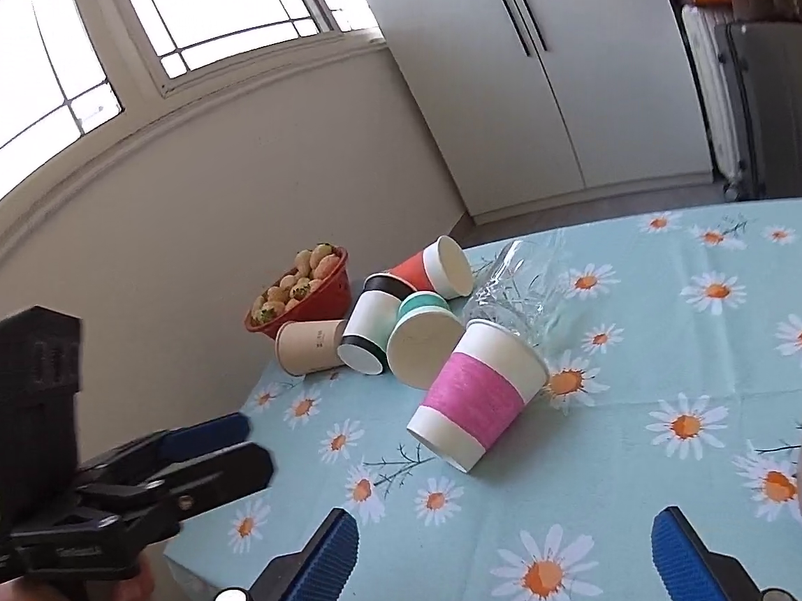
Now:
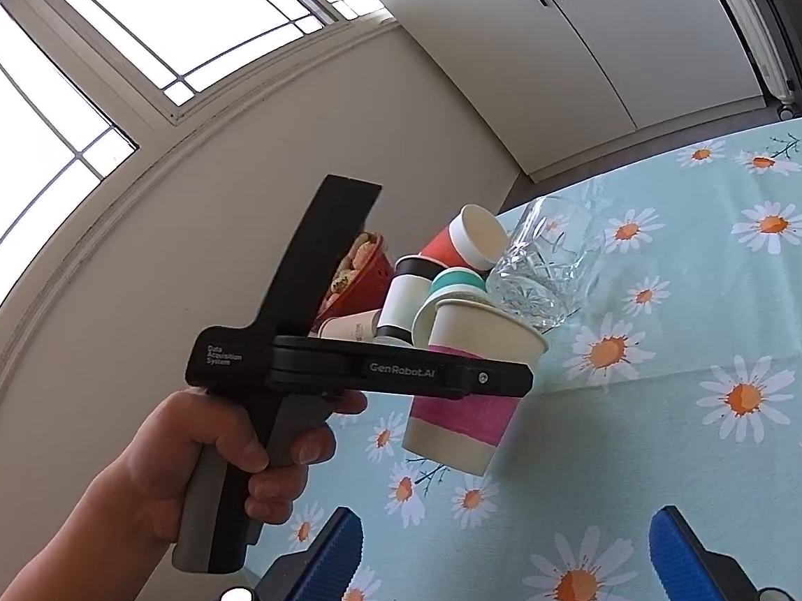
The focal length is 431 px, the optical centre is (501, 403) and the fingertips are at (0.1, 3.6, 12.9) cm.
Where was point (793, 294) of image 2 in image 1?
[731, 348]
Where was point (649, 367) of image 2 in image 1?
[604, 397]
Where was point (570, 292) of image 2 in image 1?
[536, 328]
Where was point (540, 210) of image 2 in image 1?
[515, 252]
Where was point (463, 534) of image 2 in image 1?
[427, 531]
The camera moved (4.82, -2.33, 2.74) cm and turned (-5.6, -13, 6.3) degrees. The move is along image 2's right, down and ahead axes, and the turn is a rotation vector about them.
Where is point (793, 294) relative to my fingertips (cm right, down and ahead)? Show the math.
In image 1: (731, 348)
Lens distortion: too large to triangulate
Depth ≈ 21.1 cm
Right of the camera ≈ 17.8 cm
Down from the camera ≈ -6.7 cm
From the fingertips = (right, down, depth) − fingertips = (17.8, -6.7, 21.1) − (0.1, 3.6, 12.9) = (17.7, -10.3, 8.2) cm
Would closing now pinch that exact spot? no
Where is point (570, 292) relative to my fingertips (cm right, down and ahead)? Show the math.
In image 1: (536, 328)
Lens distortion: small
Without the rotation = (536, 328) rotated by (5.6, 13, -6.3) degrees = (628, 270)
Disparity in x = 628 − 570 = 58 px
Pixels from centre = 628 − 501 = 127 px
Depth = (focal length × move right − pixels from centre × move ahead) ÷ disparity = (431 × 4.82 − 127 × 2.74) ÷ 58 = (2077.42 − 347.98) ÷ 58 = 1729.44 ÷ 58 = 29.8 cm
Right of the camera ≈ 4.9 cm
Down from the camera ≈ -7.9 cm
From the fingertips = (right, down, depth) − fingertips = (4.9, -7.9, 29.8) − (0.1, 3.6, 12.9) = (4.8, -11.5, 16.9) cm
Would closing now pinch that exact spot? no
